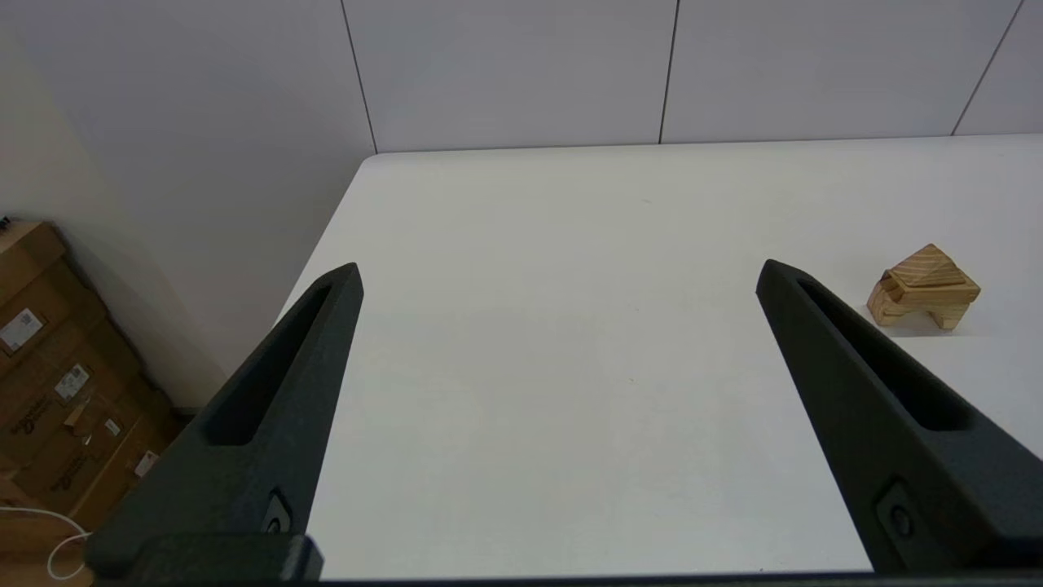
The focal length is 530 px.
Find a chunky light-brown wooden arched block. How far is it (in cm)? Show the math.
Position in the image: (915, 302)
Edge pixels: (888, 269), (956, 325)
Apparent span = sqrt((956 - 888)^2 + (325 - 269)^2) = 88 px
Actual span: about 7.5 cm
Distance from the camera = focal length * actual span / apparent span = 530 * 7.5 / 88 = 45.2 cm
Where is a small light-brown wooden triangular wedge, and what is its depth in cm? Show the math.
Position in the image: (928, 265)
Edge pixels: (891, 268), (953, 329)
Apparent span = sqrt((953 - 891)^2 + (329 - 268)^2) = 87 px
Actual span: about 7.5 cm
Distance from the camera = focal length * actual span / apparent span = 530 * 7.5 / 87 = 45.7 cm
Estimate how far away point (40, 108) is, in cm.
76.5
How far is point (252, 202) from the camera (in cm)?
79.7
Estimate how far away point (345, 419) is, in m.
0.394
